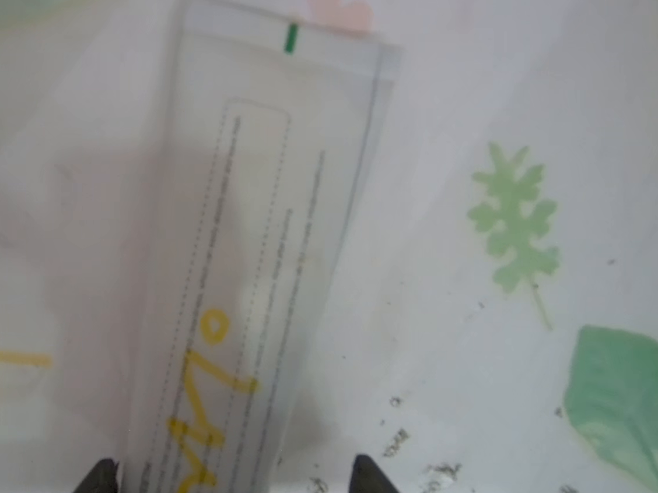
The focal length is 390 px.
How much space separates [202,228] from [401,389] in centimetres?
6.5

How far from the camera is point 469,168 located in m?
0.105

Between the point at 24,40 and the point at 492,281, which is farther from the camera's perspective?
the point at 492,281

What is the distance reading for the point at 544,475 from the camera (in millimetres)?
119

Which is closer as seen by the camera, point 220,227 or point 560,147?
point 220,227

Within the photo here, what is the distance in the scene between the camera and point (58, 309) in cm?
8.5

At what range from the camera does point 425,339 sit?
4.23 inches

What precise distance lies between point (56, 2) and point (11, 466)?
10.9 centimetres

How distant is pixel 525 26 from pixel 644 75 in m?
0.031

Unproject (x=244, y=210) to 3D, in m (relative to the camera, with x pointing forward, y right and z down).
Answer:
(0.090, -0.020, -0.008)

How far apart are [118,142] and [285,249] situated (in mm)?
46

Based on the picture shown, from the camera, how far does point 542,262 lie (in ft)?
0.366

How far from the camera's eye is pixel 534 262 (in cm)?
11.1

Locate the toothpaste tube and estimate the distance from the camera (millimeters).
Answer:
(236, 261), 90 millimeters

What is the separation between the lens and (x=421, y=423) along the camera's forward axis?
4.32 inches

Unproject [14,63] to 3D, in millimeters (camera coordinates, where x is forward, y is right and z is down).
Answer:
(78, -71, -40)

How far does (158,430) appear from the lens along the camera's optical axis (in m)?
0.081
